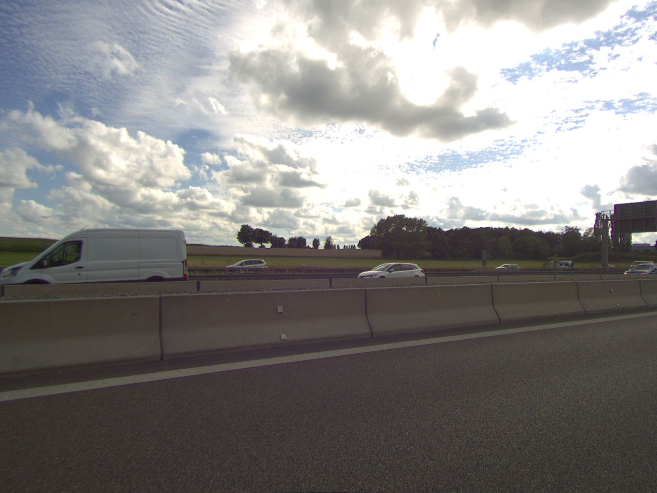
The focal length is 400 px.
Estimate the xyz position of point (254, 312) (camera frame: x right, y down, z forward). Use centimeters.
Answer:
(-115, 98, 627)

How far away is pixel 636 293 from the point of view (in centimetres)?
1266

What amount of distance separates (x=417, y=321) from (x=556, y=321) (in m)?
3.49

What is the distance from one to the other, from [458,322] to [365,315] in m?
2.34

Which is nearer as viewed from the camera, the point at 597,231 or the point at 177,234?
the point at 177,234

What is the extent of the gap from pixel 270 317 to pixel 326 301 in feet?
3.45

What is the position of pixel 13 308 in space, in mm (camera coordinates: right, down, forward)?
(-3742, 704, 4762)

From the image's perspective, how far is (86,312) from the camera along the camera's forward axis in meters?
5.10

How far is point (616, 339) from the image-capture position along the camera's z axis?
7.09 metres

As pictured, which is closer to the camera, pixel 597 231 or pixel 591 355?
pixel 591 355

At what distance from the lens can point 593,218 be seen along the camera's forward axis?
166ft

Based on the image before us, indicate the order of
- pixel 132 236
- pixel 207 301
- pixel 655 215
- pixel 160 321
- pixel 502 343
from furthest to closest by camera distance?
1. pixel 655 215
2. pixel 132 236
3. pixel 502 343
4. pixel 207 301
5. pixel 160 321

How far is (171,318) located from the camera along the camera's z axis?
564 centimetres

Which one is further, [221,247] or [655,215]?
[655,215]

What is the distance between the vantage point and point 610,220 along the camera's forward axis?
50849 millimetres

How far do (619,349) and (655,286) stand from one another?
9.38m

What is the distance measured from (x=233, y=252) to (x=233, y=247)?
144 millimetres

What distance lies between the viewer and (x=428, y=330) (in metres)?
7.48

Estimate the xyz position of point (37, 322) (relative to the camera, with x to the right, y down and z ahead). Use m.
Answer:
(-3.51, 0.88, 4.84)

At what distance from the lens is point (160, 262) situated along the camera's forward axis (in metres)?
13.7

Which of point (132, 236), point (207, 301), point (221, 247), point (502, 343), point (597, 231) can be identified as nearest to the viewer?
point (207, 301)

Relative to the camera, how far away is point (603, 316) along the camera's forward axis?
9.85 metres

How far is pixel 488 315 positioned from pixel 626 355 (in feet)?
9.70
